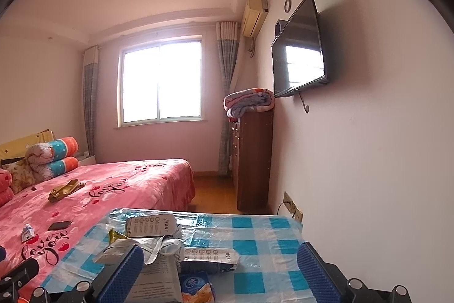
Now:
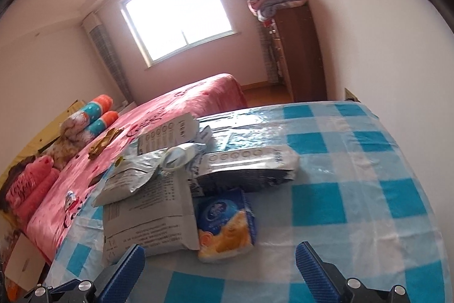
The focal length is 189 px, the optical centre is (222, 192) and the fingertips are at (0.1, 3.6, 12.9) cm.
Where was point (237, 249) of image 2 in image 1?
out of view
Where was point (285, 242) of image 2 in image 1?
[231, 301]
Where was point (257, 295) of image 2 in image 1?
out of view
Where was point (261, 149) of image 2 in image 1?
[218, 249]
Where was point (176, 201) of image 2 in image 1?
[169, 274]
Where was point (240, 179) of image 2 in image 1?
[205, 266]
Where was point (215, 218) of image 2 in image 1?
[191, 286]
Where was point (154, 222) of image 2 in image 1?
[155, 284]
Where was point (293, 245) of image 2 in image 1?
[235, 302]
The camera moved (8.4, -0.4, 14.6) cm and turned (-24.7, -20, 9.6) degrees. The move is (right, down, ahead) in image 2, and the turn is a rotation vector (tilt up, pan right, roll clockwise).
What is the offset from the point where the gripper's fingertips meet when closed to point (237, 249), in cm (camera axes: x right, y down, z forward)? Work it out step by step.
Same point in image 1: out of view, so can't triangulate
Estimated depth ≈ 16.1 cm
Right of the camera ≈ 1.4 cm
Down from the camera ≈ 5.0 cm
Offset = (right, down, depth) − fingertips = (1.4, 5.0, 16.1) − (0.1, 3.6, 12.9) = (1.3, 1.4, 3.2) cm
Between the fingers? no
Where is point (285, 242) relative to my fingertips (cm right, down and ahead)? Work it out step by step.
Same point in image 1: (231, 301)
Lens distortion: too large to triangulate
Estimated depth ≈ 16.4 cm
Right of the camera ≈ 5.9 cm
Down from the camera ≈ 4.6 cm
Offset = (right, down, depth) − fingertips = (5.9, 4.6, 16.4) − (0.1, 3.6, 12.9) = (5.8, 1.0, 3.5) cm
Between the fingers? no
